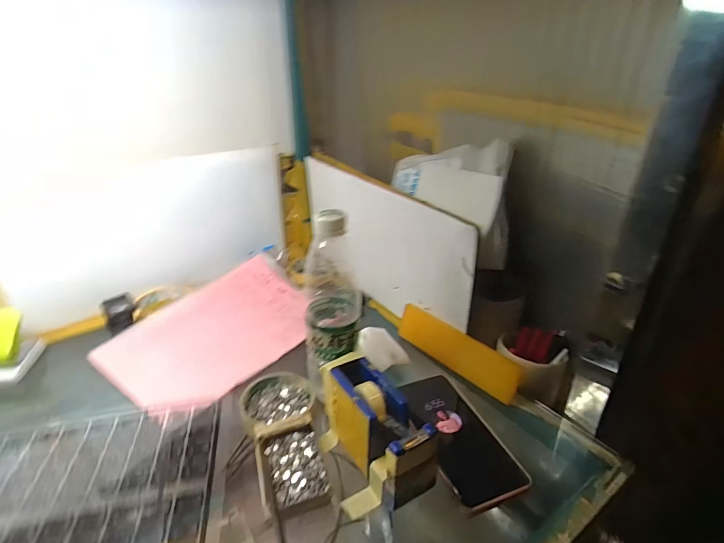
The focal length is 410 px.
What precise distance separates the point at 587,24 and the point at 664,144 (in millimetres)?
183

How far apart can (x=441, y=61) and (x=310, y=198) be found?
34.1 cm

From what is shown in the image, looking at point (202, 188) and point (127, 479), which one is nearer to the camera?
point (127, 479)

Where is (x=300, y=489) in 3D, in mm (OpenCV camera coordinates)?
(-57, 202, 380)

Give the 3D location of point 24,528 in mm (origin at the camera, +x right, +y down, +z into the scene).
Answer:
(-297, 226, 361)

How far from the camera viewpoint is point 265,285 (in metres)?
0.73

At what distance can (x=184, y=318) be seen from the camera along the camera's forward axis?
0.66 m

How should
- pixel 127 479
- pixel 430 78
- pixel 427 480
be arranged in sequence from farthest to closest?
1. pixel 430 78
2. pixel 127 479
3. pixel 427 480

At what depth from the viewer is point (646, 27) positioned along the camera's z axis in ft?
1.26

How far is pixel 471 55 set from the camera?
0.61m

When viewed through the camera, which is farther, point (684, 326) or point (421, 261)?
point (421, 261)

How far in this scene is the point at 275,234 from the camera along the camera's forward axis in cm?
85.5

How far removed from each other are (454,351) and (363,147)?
565 mm

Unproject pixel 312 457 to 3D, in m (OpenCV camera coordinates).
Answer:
(-0.049, 0.187, 0.412)

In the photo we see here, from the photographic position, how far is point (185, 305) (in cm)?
68.0

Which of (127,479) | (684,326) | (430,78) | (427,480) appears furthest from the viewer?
(430,78)

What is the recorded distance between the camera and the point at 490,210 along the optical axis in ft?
1.79

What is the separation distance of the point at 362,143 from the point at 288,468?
0.73 meters

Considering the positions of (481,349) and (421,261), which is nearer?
(481,349)

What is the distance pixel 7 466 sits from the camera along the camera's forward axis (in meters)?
0.42

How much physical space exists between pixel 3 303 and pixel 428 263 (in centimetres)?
61.8

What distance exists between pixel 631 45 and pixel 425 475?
452 mm

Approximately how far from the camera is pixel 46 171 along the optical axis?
772 mm
